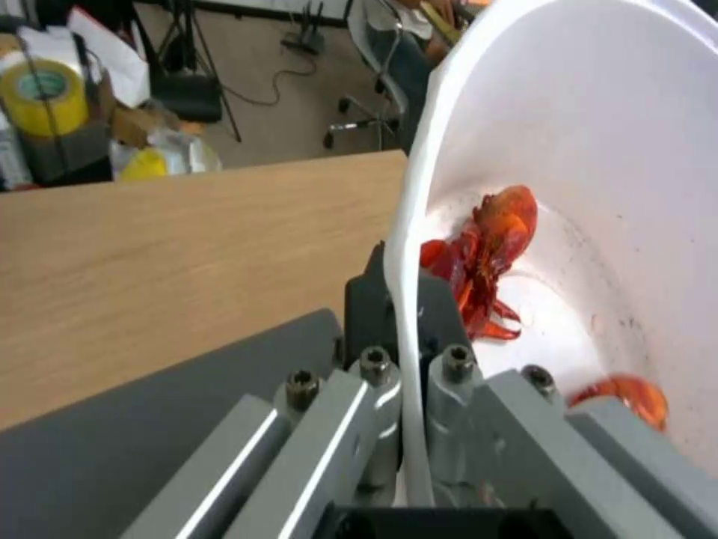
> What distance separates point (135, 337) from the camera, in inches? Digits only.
17.6
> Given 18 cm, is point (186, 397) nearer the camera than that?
no
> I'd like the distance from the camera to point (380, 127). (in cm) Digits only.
235.2
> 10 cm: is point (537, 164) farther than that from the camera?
yes
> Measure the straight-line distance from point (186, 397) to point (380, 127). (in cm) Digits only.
211.4
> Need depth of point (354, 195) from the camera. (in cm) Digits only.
73.8
